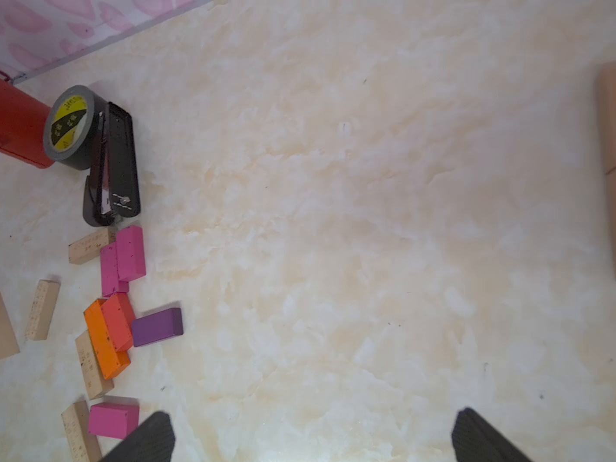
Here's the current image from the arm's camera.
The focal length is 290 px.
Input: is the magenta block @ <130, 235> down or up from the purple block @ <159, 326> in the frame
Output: up
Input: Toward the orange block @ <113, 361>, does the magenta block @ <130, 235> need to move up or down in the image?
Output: down
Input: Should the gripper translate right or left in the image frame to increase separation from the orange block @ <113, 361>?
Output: right
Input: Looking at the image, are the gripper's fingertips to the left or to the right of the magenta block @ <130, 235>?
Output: right
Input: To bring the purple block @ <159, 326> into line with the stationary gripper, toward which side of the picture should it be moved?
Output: right
